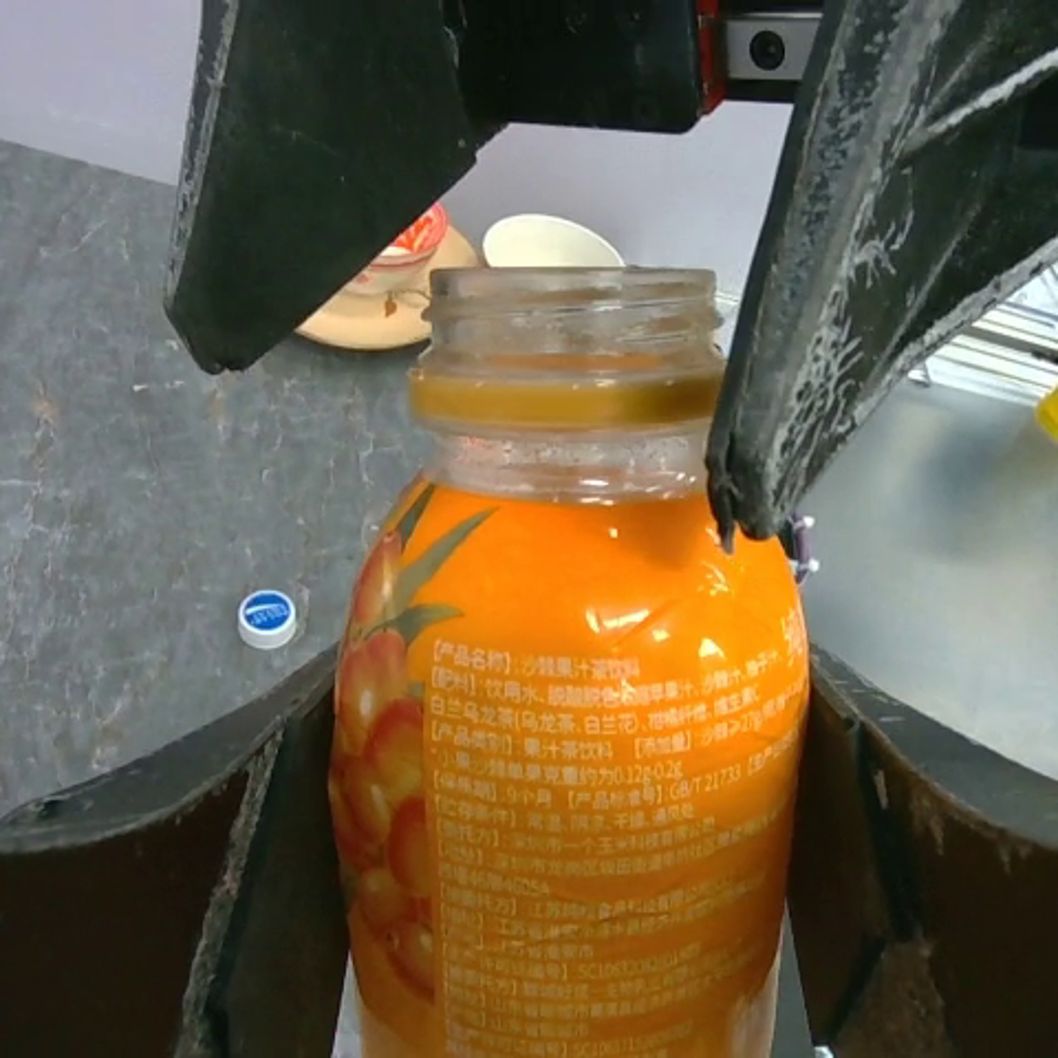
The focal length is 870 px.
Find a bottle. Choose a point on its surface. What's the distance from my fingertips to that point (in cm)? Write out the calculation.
Where the fingertips would meet: at (576, 640), depth ≈ 14.9 cm
Bottle: at (569, 704), depth ≈ 8.8 cm
Forward = object depth − fingertip depth = 8.8 − 14.9 = -6.1 cm
Right of the fingertips ≈ 0.0 cm
Down from the fingertips ≈ -0.1 cm
Straight-line distance = √(forward² + right² + down²) = √((-6.1)² + 0.0² + (-0.1)²) = 6.1 cm
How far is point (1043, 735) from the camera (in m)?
0.584
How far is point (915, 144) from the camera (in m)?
0.078
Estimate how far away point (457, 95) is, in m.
0.143
